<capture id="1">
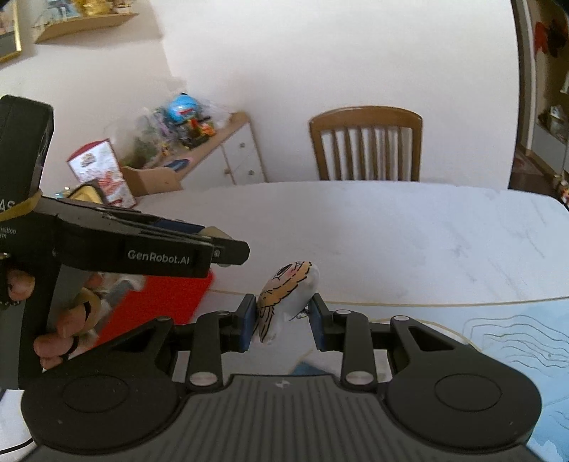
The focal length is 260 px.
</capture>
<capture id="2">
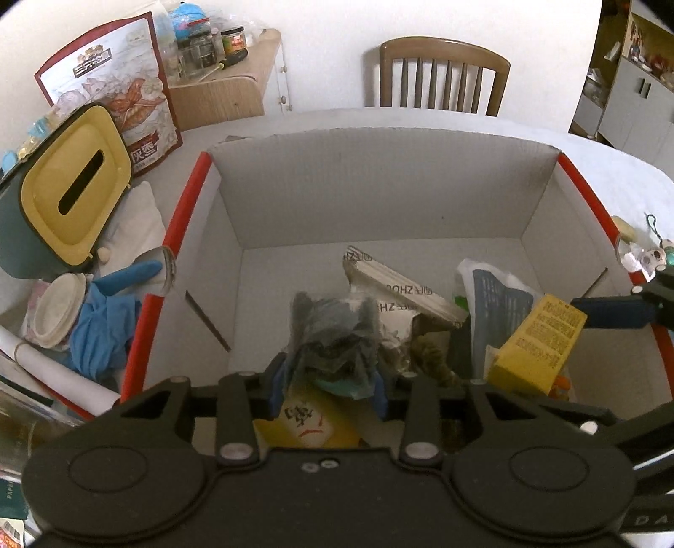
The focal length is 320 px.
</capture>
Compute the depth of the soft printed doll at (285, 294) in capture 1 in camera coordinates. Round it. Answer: 13 cm
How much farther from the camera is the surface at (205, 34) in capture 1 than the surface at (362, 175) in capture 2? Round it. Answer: 68 cm
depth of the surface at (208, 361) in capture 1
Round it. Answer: 6 cm
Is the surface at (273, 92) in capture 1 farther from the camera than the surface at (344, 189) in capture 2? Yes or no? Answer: yes
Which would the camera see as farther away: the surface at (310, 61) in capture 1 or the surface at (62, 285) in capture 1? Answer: the surface at (310, 61) in capture 1
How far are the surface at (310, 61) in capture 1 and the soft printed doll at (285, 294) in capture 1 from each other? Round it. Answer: 109 cm
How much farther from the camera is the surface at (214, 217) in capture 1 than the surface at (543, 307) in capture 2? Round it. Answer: 40 cm
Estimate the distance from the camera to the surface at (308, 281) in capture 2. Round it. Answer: 25 cm
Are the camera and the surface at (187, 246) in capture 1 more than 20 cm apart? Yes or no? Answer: no
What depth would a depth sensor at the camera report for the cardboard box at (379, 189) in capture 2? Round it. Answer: 23 cm
